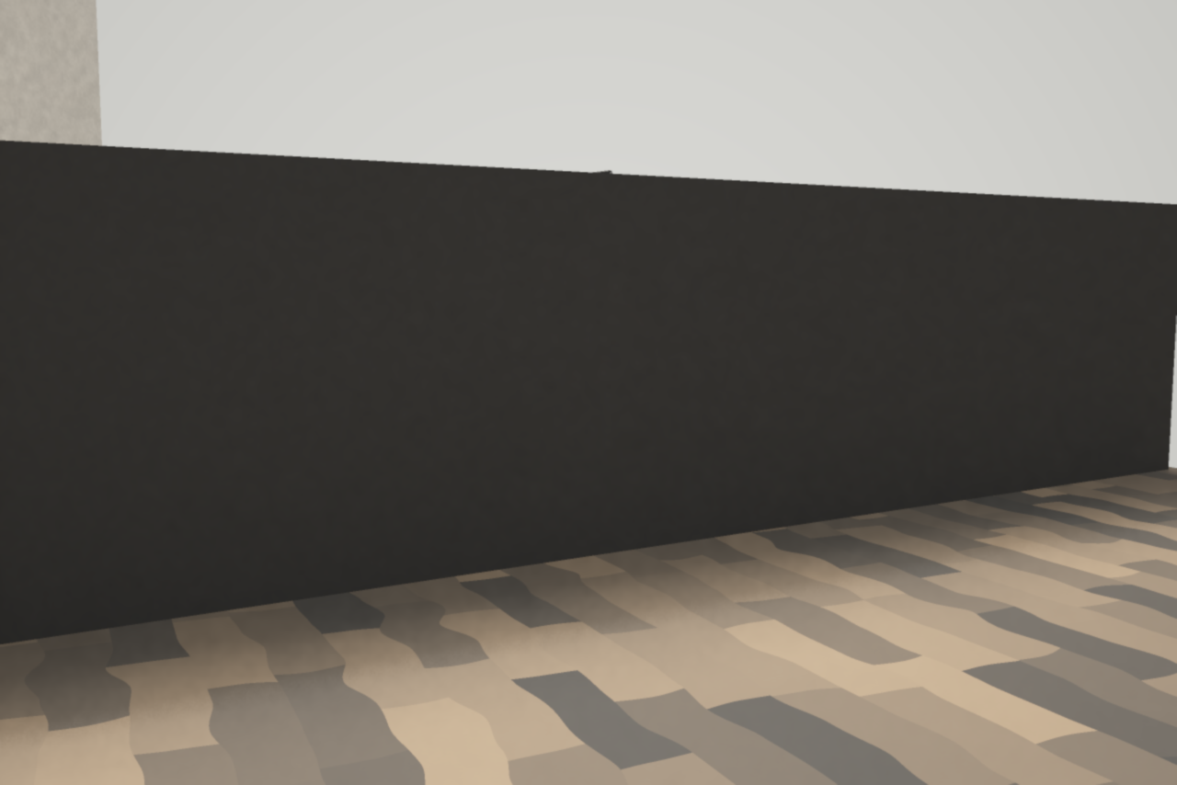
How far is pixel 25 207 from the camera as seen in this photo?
0.274m

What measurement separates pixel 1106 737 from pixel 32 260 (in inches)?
10.15

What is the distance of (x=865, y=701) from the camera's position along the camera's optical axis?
9.56 inches

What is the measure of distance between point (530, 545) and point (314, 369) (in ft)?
0.288

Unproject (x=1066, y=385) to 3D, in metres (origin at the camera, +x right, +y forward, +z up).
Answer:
(0.200, 0.486, 0.003)

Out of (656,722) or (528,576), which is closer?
(656,722)

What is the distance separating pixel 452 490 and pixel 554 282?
0.070m

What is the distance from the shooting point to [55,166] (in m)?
0.276

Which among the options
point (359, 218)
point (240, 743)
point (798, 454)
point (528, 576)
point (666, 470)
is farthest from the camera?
point (798, 454)

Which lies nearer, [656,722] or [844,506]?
[656,722]

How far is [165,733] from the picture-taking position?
0.741 ft

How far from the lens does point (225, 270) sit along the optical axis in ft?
0.983

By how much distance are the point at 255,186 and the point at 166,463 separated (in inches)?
2.96

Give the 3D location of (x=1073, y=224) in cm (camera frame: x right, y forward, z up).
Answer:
(20.1, 47.9, 6.9)

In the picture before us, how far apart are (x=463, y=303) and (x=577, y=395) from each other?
4.8cm

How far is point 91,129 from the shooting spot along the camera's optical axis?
5.610 m

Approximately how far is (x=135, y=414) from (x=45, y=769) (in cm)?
10.4

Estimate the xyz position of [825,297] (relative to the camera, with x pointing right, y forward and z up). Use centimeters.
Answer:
(8.4, 41.0, 3.4)

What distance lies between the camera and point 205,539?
0.994 feet

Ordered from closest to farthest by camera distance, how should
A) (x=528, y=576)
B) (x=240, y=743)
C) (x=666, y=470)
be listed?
(x=240, y=743), (x=528, y=576), (x=666, y=470)

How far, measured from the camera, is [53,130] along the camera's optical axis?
5.363 metres

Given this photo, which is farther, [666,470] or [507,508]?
[666,470]

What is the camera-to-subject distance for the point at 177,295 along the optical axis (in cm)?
29.4
